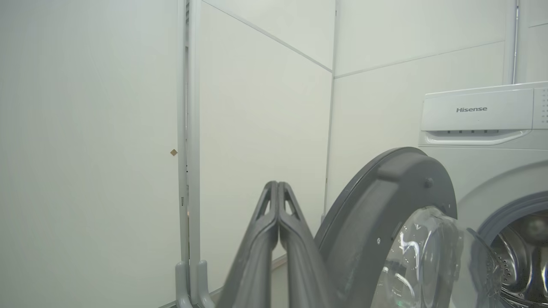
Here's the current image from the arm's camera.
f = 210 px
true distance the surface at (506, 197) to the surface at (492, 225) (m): 0.063
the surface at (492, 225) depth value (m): 0.412
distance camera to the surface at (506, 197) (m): 0.396
